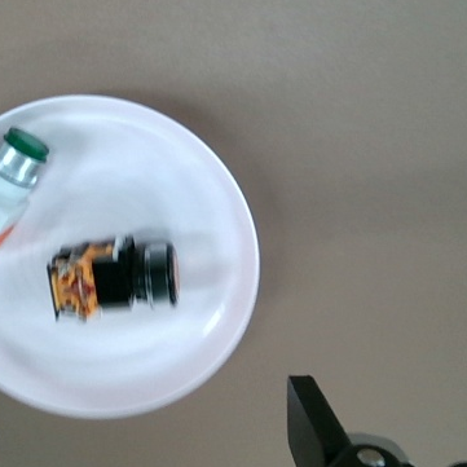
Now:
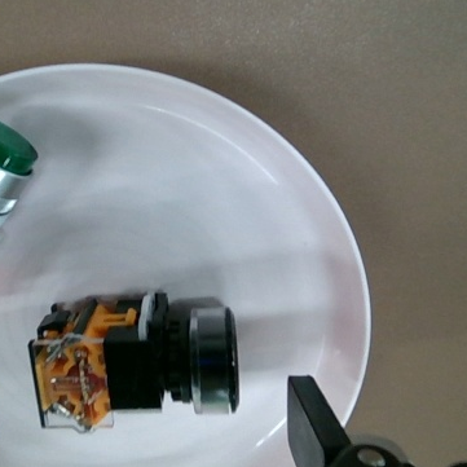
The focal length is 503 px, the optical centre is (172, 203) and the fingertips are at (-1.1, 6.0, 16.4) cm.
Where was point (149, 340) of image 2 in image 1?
[119, 261]
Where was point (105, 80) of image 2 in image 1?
[90, 105]
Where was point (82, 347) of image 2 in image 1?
[79, 267]
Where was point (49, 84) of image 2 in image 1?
[55, 108]
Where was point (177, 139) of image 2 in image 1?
[136, 139]
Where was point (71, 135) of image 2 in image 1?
[70, 138]
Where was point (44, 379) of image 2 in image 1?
[57, 289]
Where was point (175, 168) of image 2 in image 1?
[135, 157]
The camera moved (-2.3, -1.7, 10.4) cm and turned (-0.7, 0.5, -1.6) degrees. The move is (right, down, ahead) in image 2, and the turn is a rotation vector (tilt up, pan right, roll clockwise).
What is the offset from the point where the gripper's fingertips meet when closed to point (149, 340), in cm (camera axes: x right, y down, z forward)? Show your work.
Same point in image 1: (119, 261)
Lens distortion: small
Corrected for the turn = (119, 261) rotated by (0.7, -0.5, 1.6) degrees = (113, 253)
Parallax in y = 253 - 340 = -87 px
Pixels from centre = 253 - 203 = 50 px
Depth = (focal length * move down - pixels from centre * move ahead) / parallax = (503 * (-1.7) - 50 * 10.4) / (-87) = (-855.1 - 520) / (-87) = -1375.1 / (-87) = 15.8 cm
Right of the camera = (x - centre x) * depth / focal length = (149 - 172) * 15.8 / 503 = -0.7 cm
Down from the camera = (y - centre y) * depth / focal length = (340 - 203) * 15.8 / 503 = 4.3 cm
From the fingertips = (right, down, depth) - fingertips = (-0.7, 4.3, 15.8) - (-1.1, 6.0, 16.4) = (0.4, -1.7, -0.6) cm
Is that point where the fingertips would close? maybe
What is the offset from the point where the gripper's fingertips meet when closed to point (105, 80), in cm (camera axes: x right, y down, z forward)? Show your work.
Same point in image 1: (90, 105)
Lens distortion: small, but the shift is too small to rely on once the turn is undone
Estimated depth ≈ 15.3 cm
Right of the camera = (x - centre x) * depth / focal length = (105 - 172) * 15.3 / 503 = -2.0 cm
Down from the camera = (y - centre y) * depth / focal length = (80 - 203) * 15.3 / 503 = -3.7 cm
From the fingertips = (right, down, depth) - fingertips = (-2.0, -3.7, 15.3) - (-1.1, 6.0, 16.4) = (-0.9, -9.7, -1.1) cm
Is that point where the fingertips would close? no
